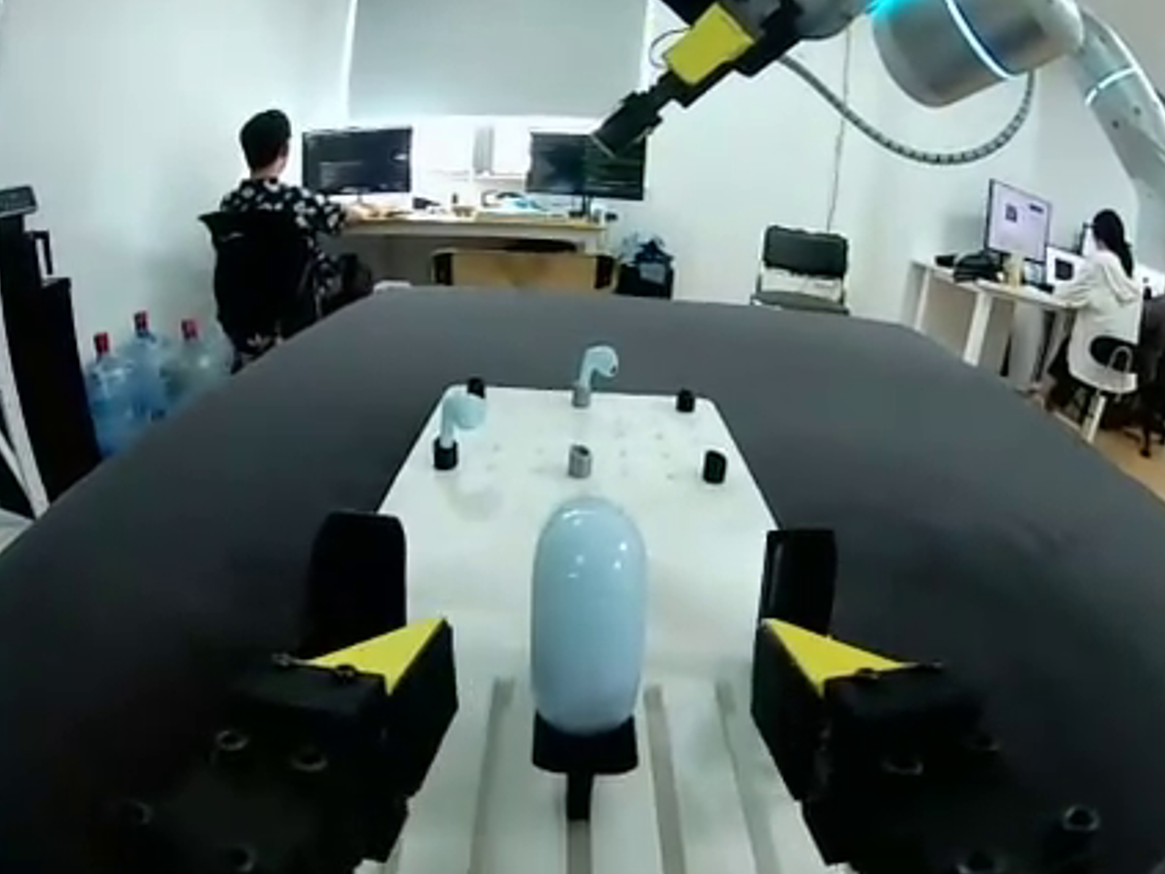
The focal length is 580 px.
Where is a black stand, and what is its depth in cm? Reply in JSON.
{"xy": [581, 748], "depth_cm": 10.0}
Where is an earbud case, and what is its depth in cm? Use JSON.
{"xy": [589, 614], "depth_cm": 10.2}
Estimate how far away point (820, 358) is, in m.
0.487
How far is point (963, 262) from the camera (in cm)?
209.2
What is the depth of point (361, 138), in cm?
234.1
